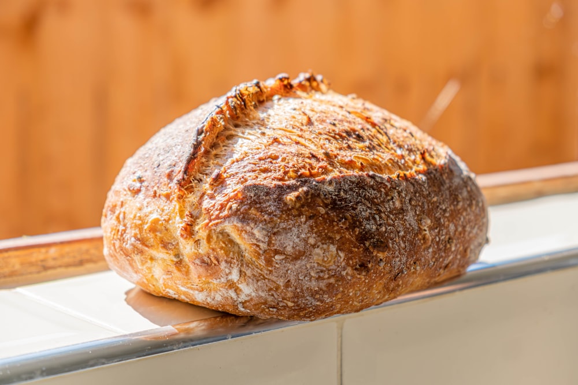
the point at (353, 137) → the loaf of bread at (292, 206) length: 0.08 metres
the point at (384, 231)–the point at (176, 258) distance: 0.12 metres
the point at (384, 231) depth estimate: 0.53 metres
